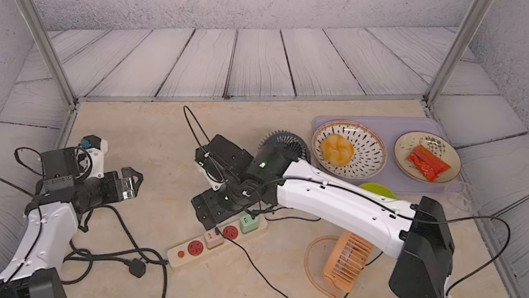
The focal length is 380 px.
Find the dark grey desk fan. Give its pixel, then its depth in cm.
(293, 145), 97.0 cm
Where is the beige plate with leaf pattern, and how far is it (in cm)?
(428, 156), 106.0 cm
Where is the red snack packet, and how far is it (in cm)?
(421, 159), 104.2 cm
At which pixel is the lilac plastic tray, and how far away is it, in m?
(392, 129), 1.120 m
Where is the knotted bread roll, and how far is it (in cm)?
(337, 150), 105.4 cm
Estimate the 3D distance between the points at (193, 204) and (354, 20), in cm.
69.4
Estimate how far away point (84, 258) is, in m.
0.89
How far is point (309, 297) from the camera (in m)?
0.84
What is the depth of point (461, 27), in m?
1.06
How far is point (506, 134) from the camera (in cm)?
94.2
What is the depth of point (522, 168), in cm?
89.3
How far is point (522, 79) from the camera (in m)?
0.89
